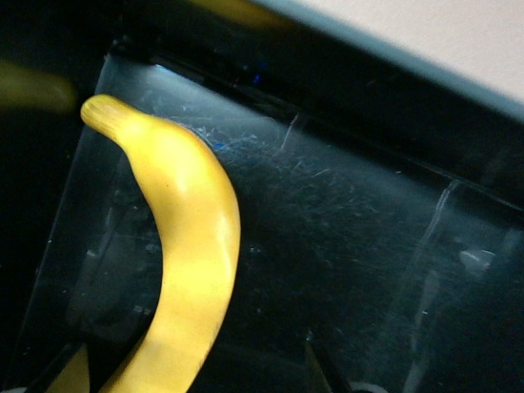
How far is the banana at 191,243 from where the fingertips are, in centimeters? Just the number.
4.8
